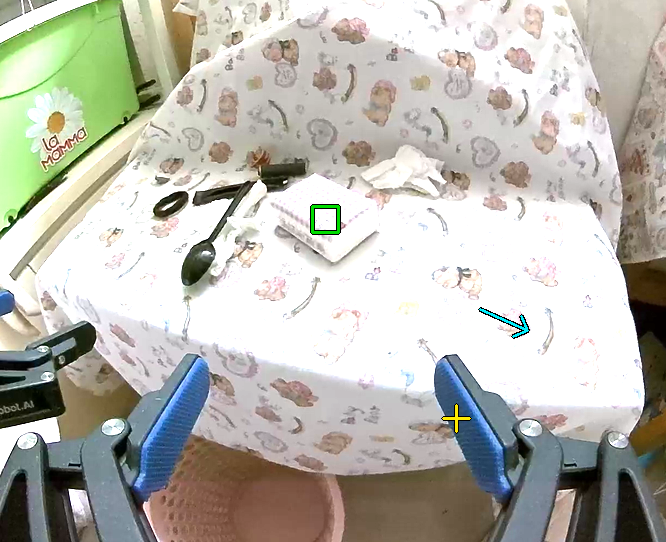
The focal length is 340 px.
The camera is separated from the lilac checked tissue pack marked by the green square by 9.3 in.
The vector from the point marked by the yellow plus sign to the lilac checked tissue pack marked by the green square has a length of 6.8 in.
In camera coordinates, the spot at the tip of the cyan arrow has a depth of 7.6 in.
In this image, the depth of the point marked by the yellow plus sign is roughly 3.6 in.
